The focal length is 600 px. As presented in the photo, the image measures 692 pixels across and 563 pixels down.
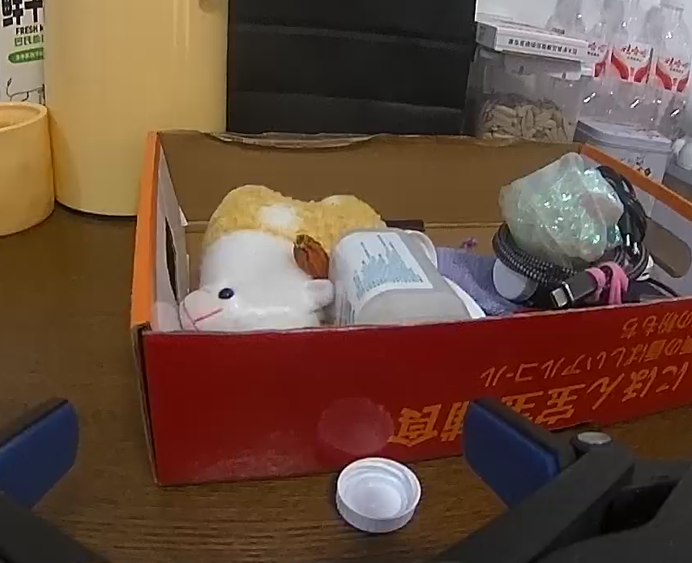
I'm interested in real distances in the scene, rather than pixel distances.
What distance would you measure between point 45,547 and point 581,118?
646 millimetres

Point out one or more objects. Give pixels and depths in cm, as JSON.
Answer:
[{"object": "yellow thermos jug", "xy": [137, 20], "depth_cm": 35.0}]

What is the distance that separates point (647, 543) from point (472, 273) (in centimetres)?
28.9

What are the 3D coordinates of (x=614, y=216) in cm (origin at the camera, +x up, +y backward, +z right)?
(3.2, -29.0, 13.9)

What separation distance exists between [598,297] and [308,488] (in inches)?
6.32

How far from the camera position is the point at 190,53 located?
37.9 centimetres

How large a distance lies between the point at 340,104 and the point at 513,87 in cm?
16.4

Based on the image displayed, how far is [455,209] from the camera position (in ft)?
1.453

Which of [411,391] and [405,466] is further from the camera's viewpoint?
[405,466]

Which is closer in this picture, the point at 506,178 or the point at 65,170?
the point at 65,170

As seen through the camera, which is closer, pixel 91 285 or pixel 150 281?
pixel 150 281

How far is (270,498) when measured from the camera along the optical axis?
211 millimetres

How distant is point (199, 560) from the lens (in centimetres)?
18.2

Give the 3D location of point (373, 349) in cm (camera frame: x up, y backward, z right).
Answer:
(-2.1, -19.2, 0.9)

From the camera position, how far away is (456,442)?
9.14 inches

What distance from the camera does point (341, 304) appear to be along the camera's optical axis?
24.2cm

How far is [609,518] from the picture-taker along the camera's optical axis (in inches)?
3.41

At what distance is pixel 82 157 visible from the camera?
0.387 m
